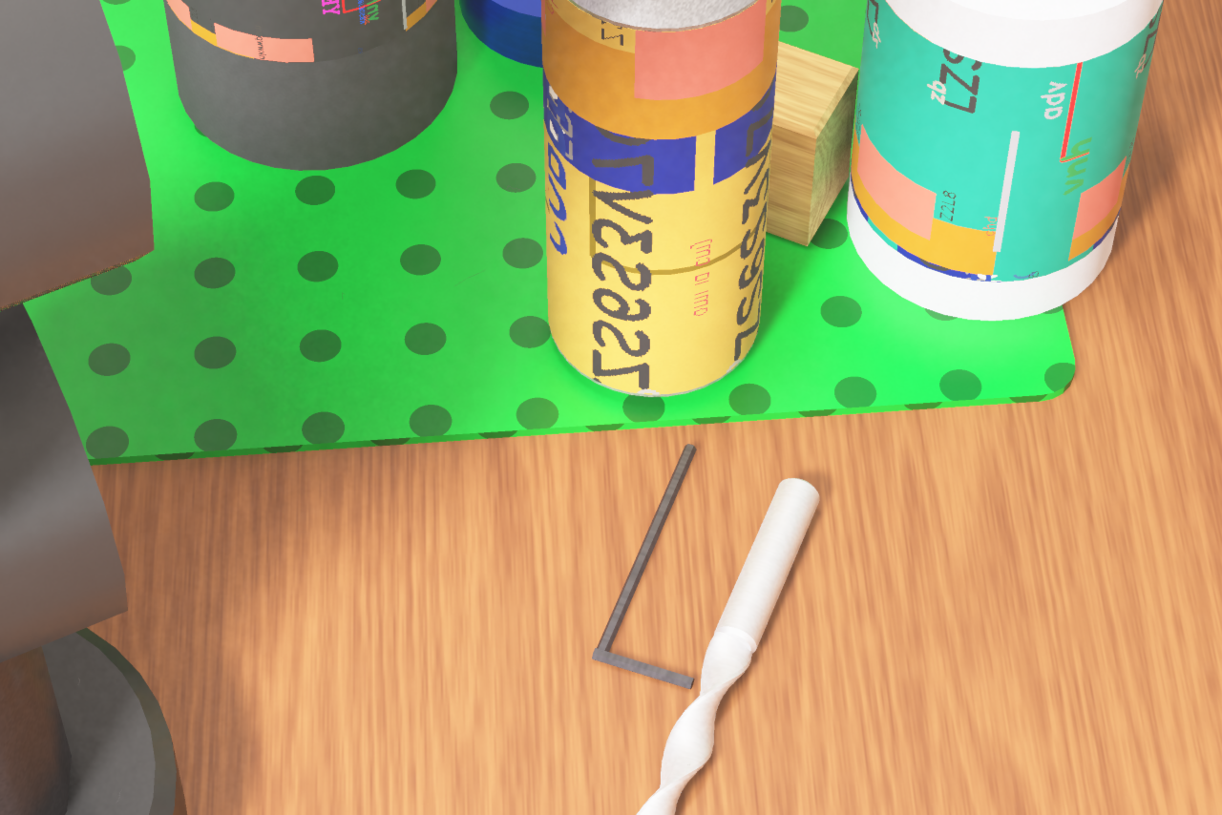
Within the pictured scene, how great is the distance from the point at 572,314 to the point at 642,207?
5.2cm

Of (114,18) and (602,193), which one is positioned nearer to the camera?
(602,193)

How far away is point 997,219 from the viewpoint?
0.709 meters

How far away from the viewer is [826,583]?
0.693 meters

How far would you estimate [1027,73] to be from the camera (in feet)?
2.197

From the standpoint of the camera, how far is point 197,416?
0.720 m

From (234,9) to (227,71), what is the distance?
0.080 ft

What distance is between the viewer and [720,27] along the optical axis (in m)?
0.623

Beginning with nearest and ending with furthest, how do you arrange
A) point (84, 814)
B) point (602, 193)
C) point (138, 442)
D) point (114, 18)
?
point (84, 814), point (602, 193), point (138, 442), point (114, 18)

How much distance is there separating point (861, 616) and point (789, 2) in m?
0.202

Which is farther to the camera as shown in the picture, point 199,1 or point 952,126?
point 199,1

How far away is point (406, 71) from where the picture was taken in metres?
0.756

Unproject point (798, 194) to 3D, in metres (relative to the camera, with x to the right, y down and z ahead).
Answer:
(0.047, -0.054, 0.739)

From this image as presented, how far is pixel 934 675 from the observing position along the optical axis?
677 mm

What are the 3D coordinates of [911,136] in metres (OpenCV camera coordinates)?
(0.072, -0.065, 0.701)

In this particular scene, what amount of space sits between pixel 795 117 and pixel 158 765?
0.228 meters

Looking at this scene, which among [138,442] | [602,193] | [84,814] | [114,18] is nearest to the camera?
[84,814]

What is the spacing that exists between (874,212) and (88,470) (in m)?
0.276

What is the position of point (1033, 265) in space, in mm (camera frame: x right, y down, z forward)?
(104, -35, 724)

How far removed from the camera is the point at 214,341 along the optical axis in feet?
2.410

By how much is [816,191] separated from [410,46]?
0.110 m

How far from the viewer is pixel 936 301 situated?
2.422ft

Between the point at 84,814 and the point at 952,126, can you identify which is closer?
the point at 84,814
